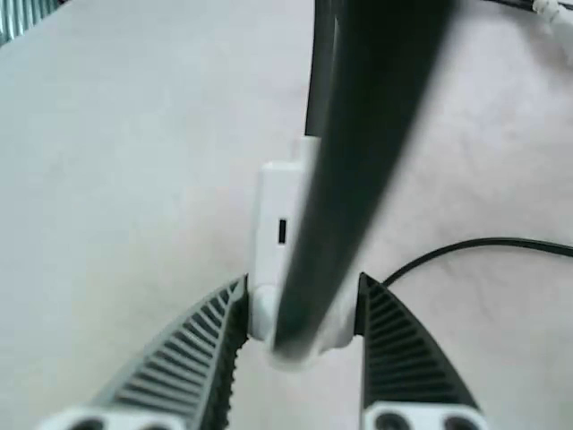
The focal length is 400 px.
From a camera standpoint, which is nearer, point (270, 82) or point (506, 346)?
point (506, 346)

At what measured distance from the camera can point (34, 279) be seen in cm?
31.1

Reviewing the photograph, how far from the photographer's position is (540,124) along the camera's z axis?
21.1 cm

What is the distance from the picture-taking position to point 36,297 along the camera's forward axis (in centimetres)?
30.6

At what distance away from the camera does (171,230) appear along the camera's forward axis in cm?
27.7

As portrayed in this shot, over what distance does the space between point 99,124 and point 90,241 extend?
0.097 metres

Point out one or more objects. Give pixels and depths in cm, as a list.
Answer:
- white socket block (273, 202): 11.6 cm

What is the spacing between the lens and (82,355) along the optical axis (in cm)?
27.8

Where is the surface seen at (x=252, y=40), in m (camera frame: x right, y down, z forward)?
(-0.025, -0.125, 0.292)

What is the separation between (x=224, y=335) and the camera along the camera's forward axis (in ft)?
0.319

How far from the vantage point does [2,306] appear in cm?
31.7

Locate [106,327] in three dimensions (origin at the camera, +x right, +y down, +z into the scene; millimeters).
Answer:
(-123, 77, 277)

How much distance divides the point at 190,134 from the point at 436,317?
201 mm

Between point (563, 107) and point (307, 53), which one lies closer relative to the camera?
point (563, 107)

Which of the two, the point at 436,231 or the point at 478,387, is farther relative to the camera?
the point at 436,231

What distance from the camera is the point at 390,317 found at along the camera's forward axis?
0.107 meters

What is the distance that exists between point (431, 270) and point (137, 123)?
0.781 ft
